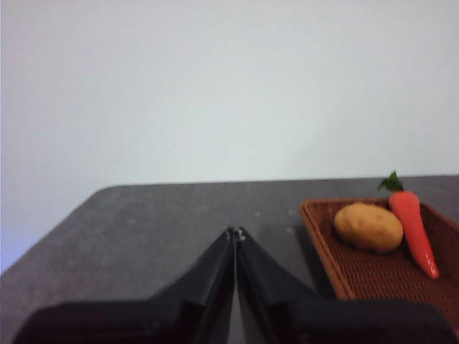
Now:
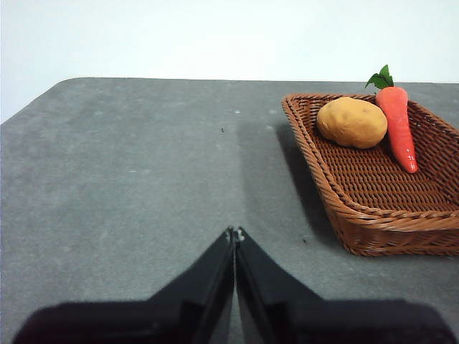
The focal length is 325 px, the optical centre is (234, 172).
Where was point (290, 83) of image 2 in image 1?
[306, 182]
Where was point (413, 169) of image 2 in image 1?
[434, 275]
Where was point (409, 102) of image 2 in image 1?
[422, 206]
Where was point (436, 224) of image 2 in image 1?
out of view
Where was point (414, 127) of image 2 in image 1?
[430, 230]
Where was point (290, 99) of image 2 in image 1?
[306, 207]
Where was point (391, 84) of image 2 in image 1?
[402, 189]
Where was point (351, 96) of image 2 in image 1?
[365, 201]
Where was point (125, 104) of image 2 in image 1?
[155, 211]
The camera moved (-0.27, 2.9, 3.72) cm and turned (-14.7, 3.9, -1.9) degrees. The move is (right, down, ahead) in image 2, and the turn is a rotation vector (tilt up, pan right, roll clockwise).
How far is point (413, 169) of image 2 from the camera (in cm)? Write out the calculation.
Match in image 1: (434, 275)
Lens distortion: small
Without the rotation = (434, 275) rotated by (14.7, -3.9, 1.9) degrees = (394, 192)
Disparity in y = 192 - 169 = 23 px
Pixels from centre = 192 - 172 = 20 px
Depth = (focal length * move down - pixels from centre * move ahead) / disparity = (325 * 2.9 - 20 * 3.72) / 23 = (942.5 - 74.4) / 23 = 868.1 / 23 = 37.7 cm
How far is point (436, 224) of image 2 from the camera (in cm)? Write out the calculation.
Match in image 1: out of view, so can't triangulate
Depth by eye: about 24.6 cm
